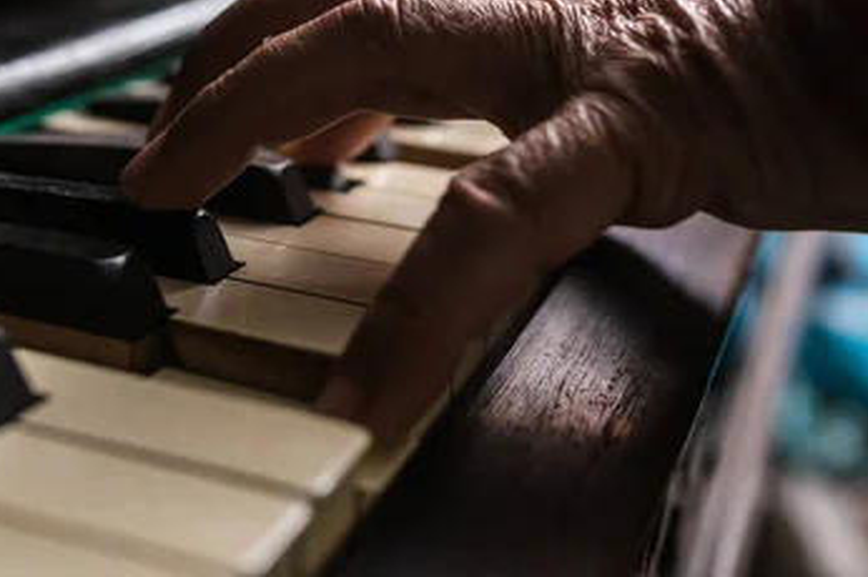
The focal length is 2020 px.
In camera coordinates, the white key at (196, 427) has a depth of 31.4 cm.
